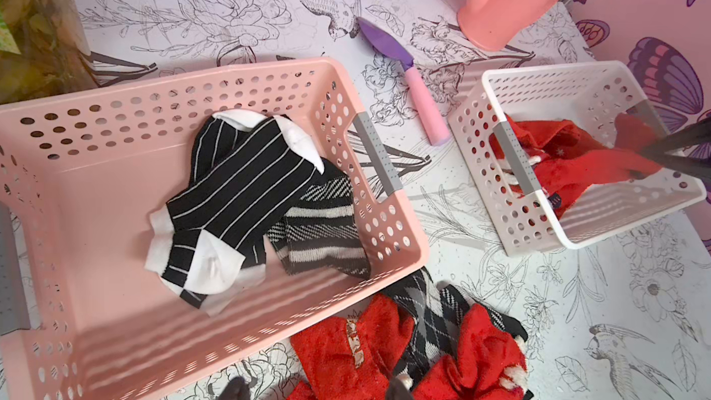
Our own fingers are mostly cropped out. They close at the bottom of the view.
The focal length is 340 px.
forward gap from the gripper tips along the gripper's pointing direction to the pink basket at <80, 161>: 23.0 cm
fingertip distance (the pink handle at <434, 125>): 39.8 cm
the red sock at <467, 394> ahead of fingertips along the gripper's pointing direction: 13.4 cm
